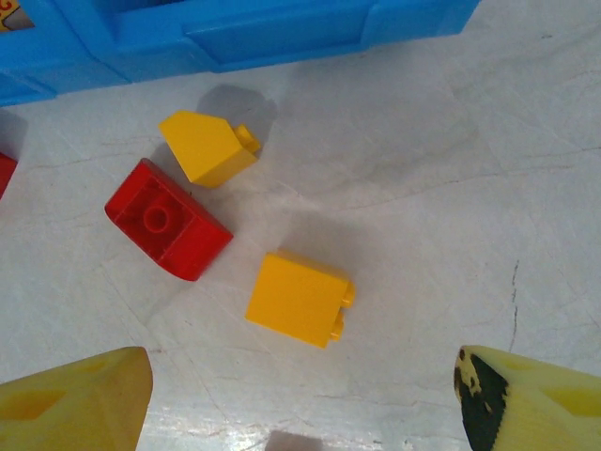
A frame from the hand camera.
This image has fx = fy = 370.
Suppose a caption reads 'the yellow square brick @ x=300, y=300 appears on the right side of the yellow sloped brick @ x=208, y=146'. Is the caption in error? No
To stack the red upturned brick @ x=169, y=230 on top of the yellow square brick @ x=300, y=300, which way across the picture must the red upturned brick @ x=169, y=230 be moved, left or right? Right
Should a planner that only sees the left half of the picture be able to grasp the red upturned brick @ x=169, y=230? Yes
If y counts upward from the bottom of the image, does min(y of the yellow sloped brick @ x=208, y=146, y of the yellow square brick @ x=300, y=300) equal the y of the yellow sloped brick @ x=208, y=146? No
